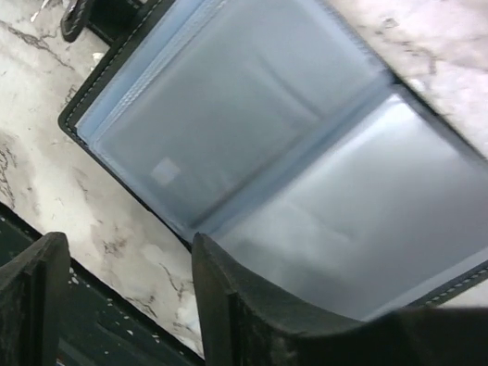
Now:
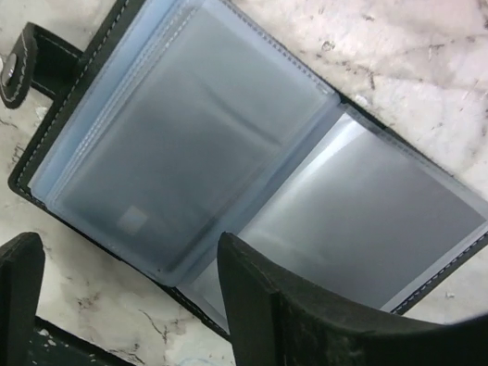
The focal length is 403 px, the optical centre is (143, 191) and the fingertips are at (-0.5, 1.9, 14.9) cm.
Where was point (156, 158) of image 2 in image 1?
[196, 115]
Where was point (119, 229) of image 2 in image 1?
[152, 178]
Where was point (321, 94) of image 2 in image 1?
[372, 71]
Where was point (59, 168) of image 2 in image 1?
[105, 112]
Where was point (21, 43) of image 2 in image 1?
out of view
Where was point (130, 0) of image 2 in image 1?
out of view
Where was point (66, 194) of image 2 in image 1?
[107, 138]
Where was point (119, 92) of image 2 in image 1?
[171, 45]
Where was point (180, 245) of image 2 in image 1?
[207, 202]
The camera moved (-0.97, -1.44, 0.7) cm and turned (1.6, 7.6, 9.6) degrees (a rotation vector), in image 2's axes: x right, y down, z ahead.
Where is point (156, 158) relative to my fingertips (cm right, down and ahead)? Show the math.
Match in image 1: (196, 115)
Lens distortion: small
Corrected for the turn = (196, 115) rotated by (-1.6, -7.6, -9.6) degrees = (130, 124)
Shift in y = 124 - 158 = -34 px
Pixels from centre = 124 - 191 = -67 px
Depth = (focal length · move down - pixels from centre · move ahead) / shift = (403 · (-1.44) - (-67) · 0.7) / (-34) = (-580.32 - (-46.9)) / (-34) = -533.42 / (-34) = 15.7 cm
Right of the camera = (x - centre x) · depth / focal length = (156 - 143) · 15.7 / 403 = 0.5 cm
Down from the camera = (y - centre y) · depth / focal length = (158 - 191) · 15.7 / 403 = -1.3 cm
From the fingertips = (right, down, depth) - fingertips = (0.5, -1.3, 15.7) - (-0.5, 1.9, 14.9) = (1.0, -3.2, 0.8) cm
If I closed now, would that point be between the fingertips? no
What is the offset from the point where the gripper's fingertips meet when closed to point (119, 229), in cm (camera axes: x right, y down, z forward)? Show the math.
Match in image 1: (152, 178)
Lens distortion: small
Corrected for the turn = (152, 178) rotated by (-1.6, -7.6, -9.6) degrees = (97, 192)
Shift in y = 192 - 229 = -37 px
Pixels from centre = 192 - 191 = 1 px
Depth = (focal length · move down - pixels from centre · move ahead) / shift = (403 · (-1.44) - 1 · 0.7) / (-37) = (-580.32 - 0.7) / (-37) = -581.02 / (-37) = 15.7 cm
Right of the camera = (x - centre x) · depth / focal length = (119 - 143) · 15.7 / 403 = -0.9 cm
Down from the camera = (y - centre y) · depth / focal length = (229 - 191) · 15.7 / 403 = 1.5 cm
From the fingertips = (right, down, depth) - fingertips = (-0.9, 1.5, 15.7) - (-0.5, 1.9, 14.9) = (-0.4, -0.4, 0.8) cm
If I closed now, would that point be between the fingertips? maybe
